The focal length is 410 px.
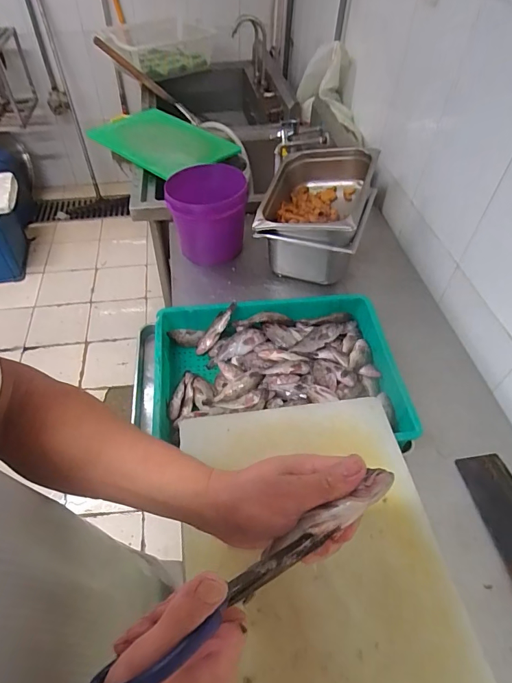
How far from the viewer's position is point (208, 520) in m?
0.33

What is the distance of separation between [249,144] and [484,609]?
170.2 centimetres

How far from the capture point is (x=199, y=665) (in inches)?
9.96

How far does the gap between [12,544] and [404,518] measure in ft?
1.85

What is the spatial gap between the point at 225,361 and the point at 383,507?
0.47 m

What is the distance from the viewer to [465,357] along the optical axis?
1037 mm

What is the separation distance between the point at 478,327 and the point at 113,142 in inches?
56.75

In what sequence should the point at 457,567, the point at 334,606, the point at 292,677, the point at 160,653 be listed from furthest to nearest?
the point at 457,567 → the point at 334,606 → the point at 292,677 → the point at 160,653

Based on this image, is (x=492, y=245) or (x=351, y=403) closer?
(x=351, y=403)

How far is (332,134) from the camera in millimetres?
1620

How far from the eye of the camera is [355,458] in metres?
0.32

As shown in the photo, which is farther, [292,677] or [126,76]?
[126,76]

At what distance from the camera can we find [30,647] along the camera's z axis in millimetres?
258

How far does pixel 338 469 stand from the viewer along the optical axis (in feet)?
1.04

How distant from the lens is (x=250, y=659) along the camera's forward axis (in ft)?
1.65

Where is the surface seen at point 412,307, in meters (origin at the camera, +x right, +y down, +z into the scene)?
(0.412, -0.082, 1.120)

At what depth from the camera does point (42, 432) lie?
372 mm

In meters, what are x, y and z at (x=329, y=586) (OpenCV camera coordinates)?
(0.108, 0.365, 0.574)

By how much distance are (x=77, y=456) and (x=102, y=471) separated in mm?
28

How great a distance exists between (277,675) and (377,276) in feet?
3.11

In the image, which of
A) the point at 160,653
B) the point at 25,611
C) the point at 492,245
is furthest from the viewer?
the point at 492,245

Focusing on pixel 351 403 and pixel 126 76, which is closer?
pixel 351 403

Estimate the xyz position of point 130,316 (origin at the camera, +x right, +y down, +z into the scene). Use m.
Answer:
(-0.714, -0.129, 2.275)
